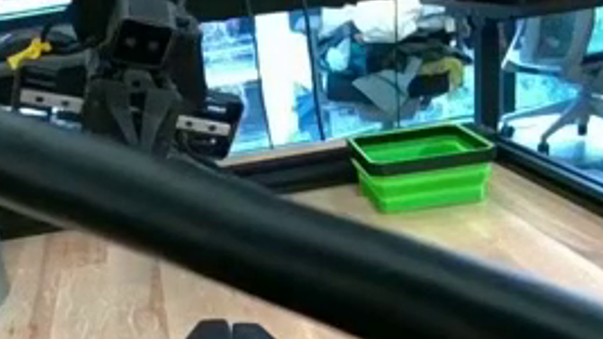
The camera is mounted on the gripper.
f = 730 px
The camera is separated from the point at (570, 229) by 626 mm.
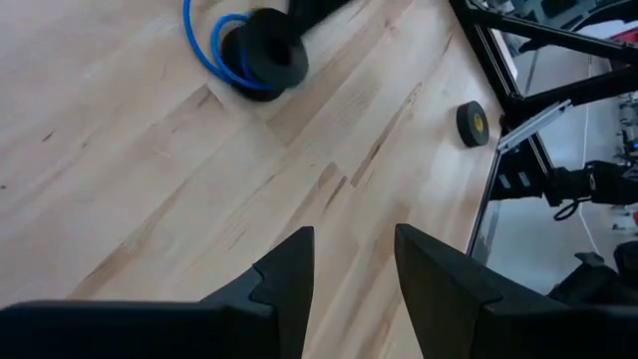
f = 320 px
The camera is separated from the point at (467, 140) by 536 mm.
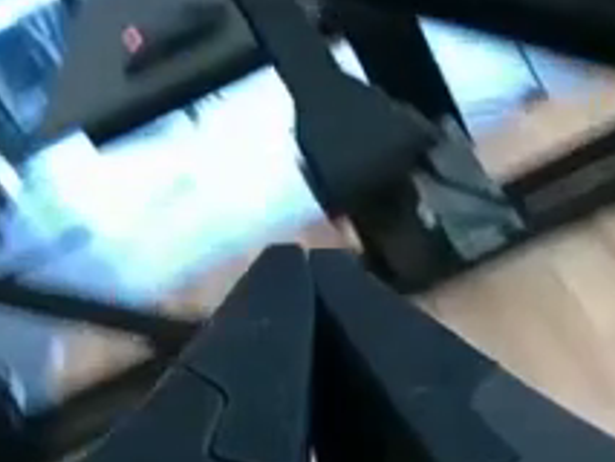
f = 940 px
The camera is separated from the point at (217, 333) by 81 mm.
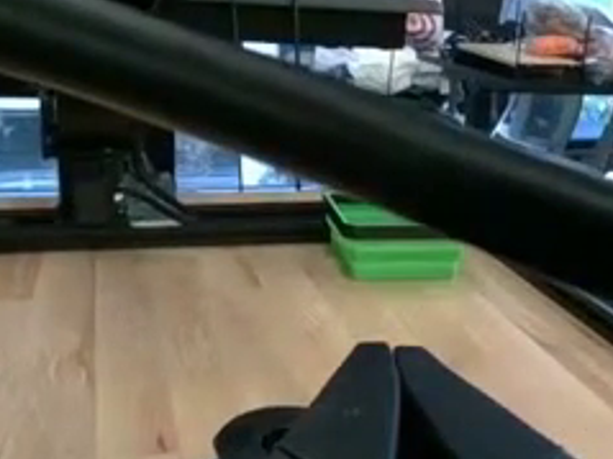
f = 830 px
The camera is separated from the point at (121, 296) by 643 mm.
